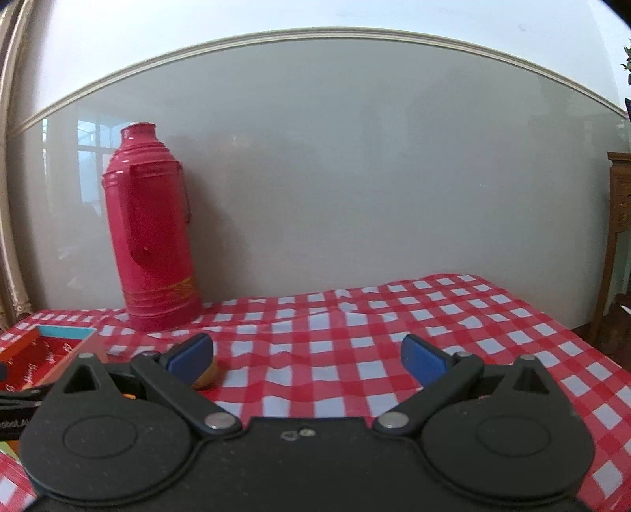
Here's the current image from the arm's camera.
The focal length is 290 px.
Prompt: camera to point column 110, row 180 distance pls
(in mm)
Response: 389mm, roughly.

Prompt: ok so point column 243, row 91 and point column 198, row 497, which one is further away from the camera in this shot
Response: I'd go with point column 243, row 91.

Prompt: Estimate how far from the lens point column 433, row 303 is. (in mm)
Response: Looks like 474mm.

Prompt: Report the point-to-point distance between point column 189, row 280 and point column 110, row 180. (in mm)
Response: My estimate is 228mm.

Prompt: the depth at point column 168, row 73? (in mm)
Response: Depth: 476mm.

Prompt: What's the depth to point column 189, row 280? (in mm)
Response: Roughly 494mm from the viewpoint.

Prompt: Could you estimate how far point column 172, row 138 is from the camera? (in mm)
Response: Estimated at 516mm.

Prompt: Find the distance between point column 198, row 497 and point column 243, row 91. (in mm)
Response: Just about 615mm.

